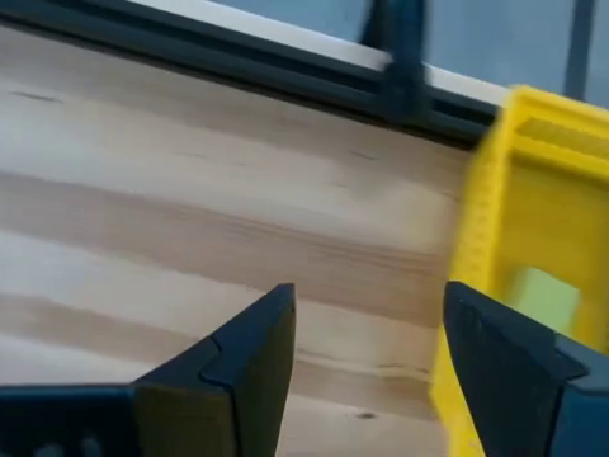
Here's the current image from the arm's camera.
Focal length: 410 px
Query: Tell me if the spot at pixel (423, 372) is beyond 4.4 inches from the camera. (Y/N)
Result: Y
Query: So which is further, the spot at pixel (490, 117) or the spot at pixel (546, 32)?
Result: the spot at pixel (546, 32)
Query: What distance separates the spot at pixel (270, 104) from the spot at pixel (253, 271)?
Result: roughly 3.5 inches
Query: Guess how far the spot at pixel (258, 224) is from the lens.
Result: roughly 8.3 inches
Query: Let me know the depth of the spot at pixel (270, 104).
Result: roughly 8.6 inches
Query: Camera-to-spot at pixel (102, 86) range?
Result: roughly 8.5 inches
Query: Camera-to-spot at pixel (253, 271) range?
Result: roughly 8.2 inches
